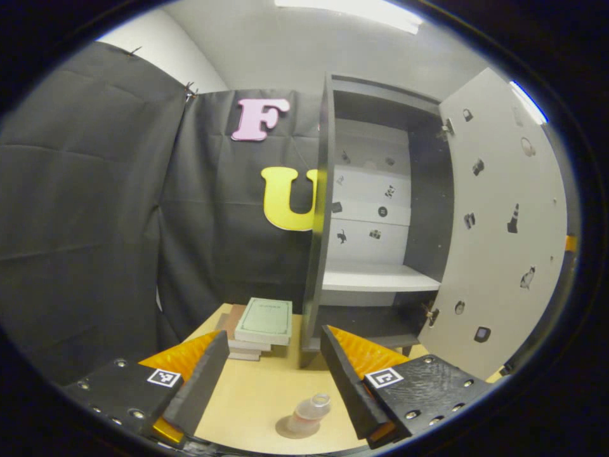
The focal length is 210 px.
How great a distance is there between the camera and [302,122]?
948 millimetres

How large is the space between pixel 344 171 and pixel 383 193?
17.9 centimetres

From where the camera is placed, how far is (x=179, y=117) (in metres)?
0.84

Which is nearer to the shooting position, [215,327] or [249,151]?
[215,327]

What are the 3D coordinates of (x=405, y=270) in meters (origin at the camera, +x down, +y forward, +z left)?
(0.159, 0.632, -0.355)

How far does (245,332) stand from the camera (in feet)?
1.66

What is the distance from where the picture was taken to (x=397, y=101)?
1.454ft

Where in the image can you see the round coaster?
[295, 429]

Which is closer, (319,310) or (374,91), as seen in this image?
(374,91)

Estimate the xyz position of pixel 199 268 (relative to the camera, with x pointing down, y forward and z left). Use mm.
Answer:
(222, 859, 499)

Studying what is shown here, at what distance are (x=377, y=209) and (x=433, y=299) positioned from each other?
42.0 centimetres

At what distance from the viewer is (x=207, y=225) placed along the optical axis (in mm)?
862

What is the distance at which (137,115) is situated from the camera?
0.56 meters

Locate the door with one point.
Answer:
[498,235]

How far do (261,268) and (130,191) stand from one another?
71.7 cm

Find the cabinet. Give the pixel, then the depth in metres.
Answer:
(371, 209), 0.731 metres

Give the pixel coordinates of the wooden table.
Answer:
[257,400]

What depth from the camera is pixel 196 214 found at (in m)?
0.85

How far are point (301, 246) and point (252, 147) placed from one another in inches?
23.37

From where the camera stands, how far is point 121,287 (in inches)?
21.13

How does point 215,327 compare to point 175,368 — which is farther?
point 215,327
